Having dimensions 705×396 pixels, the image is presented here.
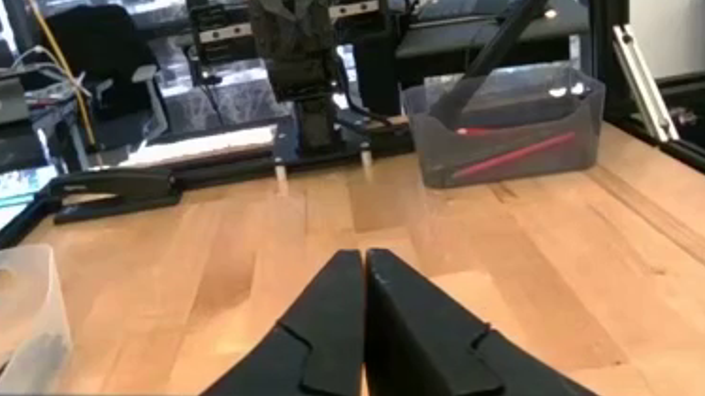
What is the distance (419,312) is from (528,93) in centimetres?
63.3

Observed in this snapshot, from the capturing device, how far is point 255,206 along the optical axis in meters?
0.68

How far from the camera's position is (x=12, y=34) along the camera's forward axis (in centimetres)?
292.5

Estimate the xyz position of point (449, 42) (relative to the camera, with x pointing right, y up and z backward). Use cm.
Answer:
(17.3, 28.2, -110.7)

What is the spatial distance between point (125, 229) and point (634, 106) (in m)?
0.61

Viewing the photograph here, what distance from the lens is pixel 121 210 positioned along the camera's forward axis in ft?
2.35

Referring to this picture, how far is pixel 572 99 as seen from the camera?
637 mm

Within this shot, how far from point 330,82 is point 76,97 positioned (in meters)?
1.66

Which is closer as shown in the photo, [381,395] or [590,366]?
[381,395]

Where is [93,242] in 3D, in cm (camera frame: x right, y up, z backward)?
(-28.5, -4.9, -65.3)

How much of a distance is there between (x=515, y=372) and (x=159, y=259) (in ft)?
1.85

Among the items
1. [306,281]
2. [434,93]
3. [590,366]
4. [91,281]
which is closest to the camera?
[590,366]

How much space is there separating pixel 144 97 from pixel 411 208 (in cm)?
264.5

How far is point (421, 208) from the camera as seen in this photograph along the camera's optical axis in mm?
607

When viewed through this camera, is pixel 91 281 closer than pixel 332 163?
Yes

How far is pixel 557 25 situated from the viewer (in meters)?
1.03

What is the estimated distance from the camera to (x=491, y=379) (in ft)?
0.20

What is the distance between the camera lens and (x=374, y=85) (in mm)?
1092

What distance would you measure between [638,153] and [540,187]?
0.13 m

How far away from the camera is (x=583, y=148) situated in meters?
0.63

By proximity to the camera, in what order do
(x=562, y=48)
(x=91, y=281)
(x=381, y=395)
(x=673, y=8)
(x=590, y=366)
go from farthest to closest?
(x=673, y=8), (x=562, y=48), (x=91, y=281), (x=590, y=366), (x=381, y=395)

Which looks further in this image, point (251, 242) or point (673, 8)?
point (673, 8)

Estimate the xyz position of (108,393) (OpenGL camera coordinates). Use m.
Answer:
(-0.164, -0.131, -0.402)
